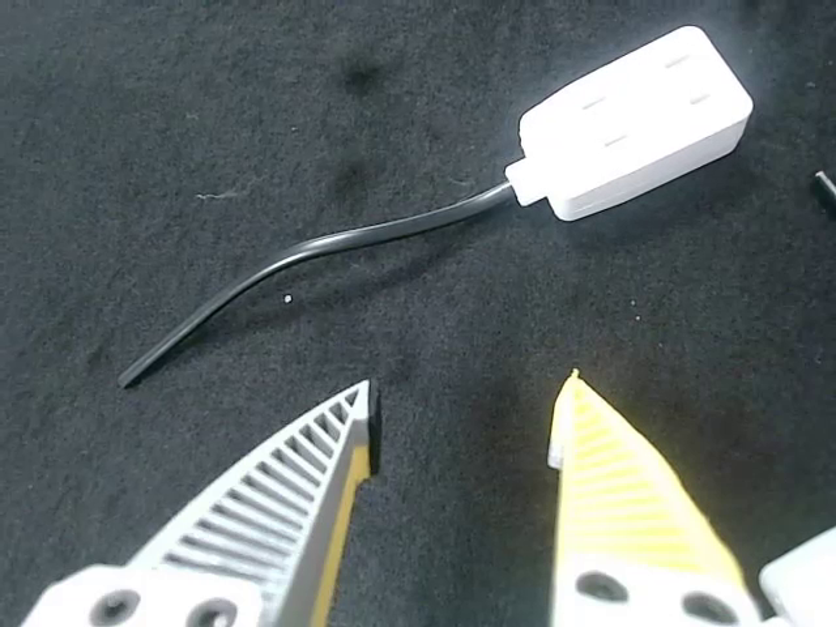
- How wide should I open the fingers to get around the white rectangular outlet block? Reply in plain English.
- Somewhere near 0.033 m.
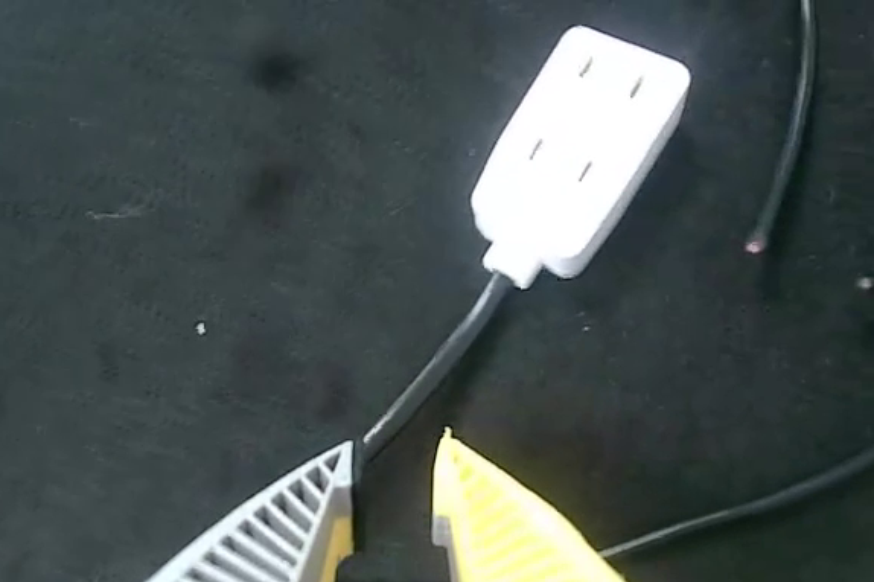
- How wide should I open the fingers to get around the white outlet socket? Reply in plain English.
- Somewhere near 0.032 m.
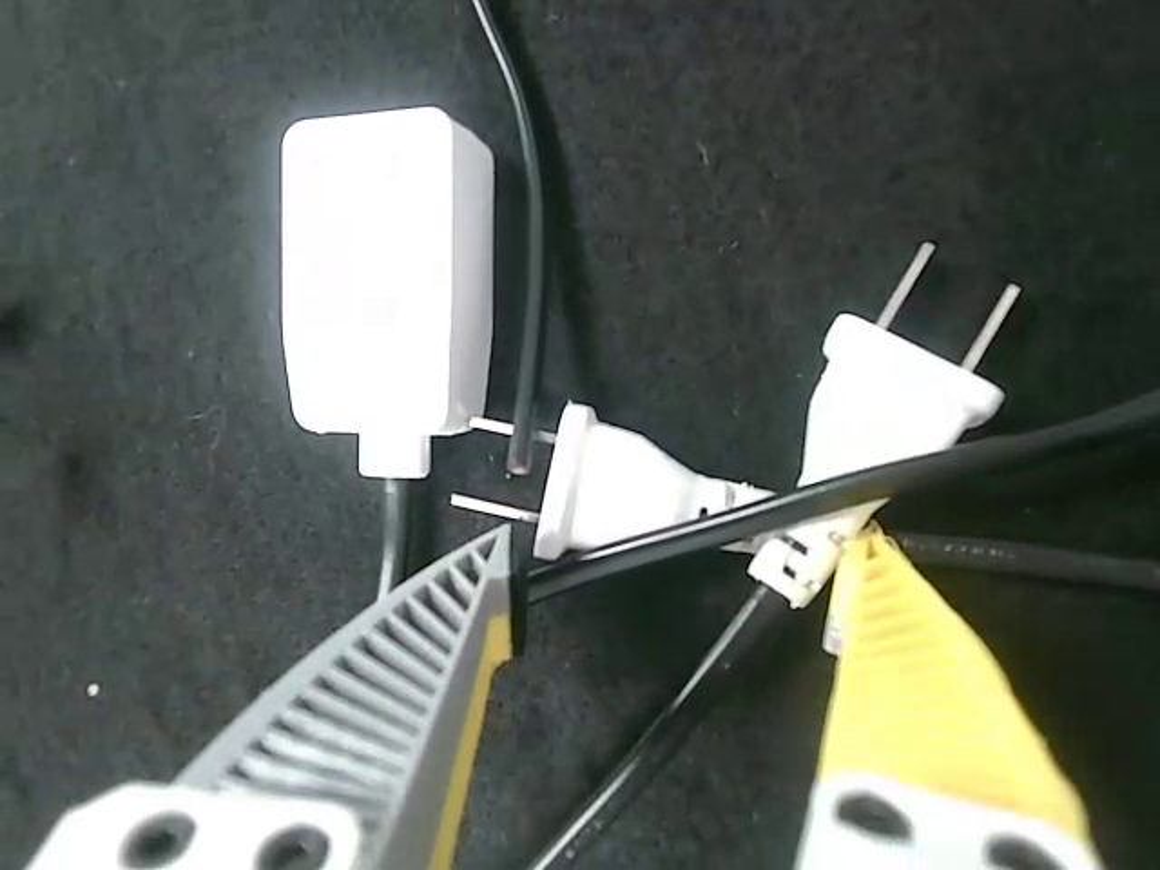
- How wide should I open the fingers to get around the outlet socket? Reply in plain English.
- Somewhere near 0.033 m.
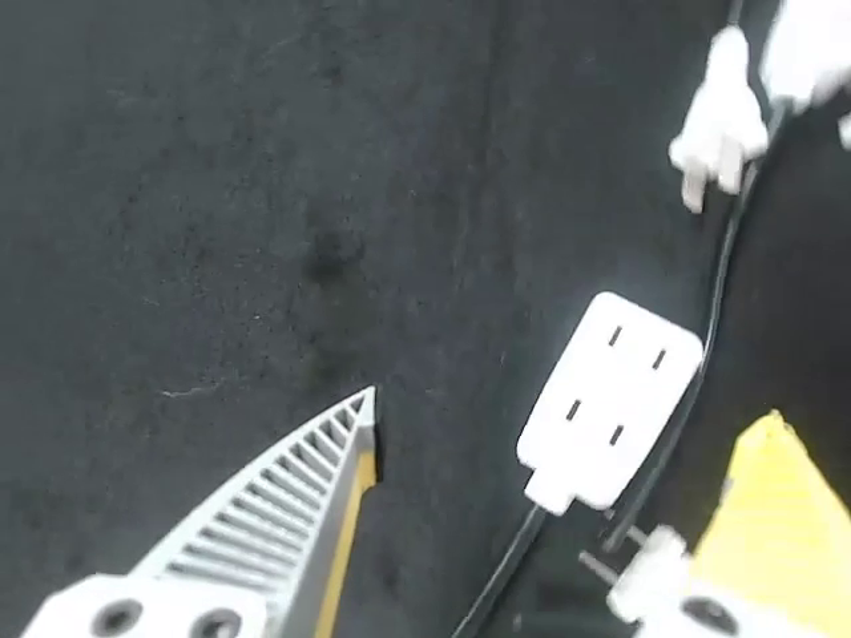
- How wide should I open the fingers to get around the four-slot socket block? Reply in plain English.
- Somewhere near 0.030 m.
